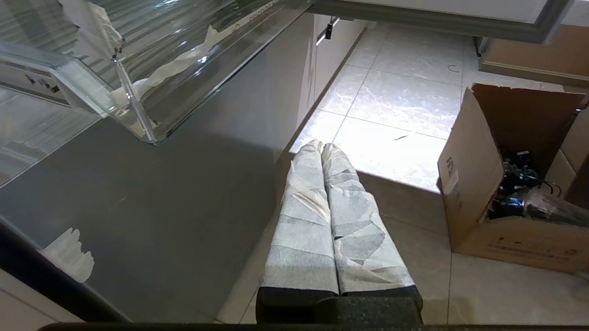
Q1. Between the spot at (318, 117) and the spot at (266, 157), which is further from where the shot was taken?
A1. spot at (318, 117)

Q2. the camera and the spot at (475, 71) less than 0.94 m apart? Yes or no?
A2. No.

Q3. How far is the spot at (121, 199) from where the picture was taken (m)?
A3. 0.455

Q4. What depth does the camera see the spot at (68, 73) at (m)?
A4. 0.247

